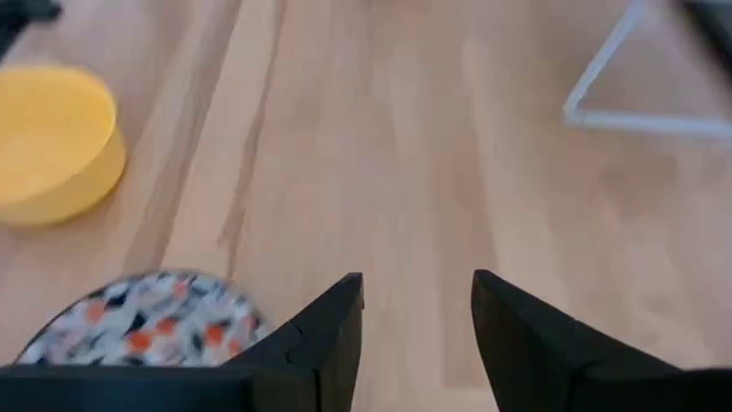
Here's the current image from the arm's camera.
**Does the TCP fall short of the yellow bowl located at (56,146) after 100 millimetres along its heading? (Y/N)**
Y

**The yellow bowl is to the right of the end effector, true? (Y/N)**
N

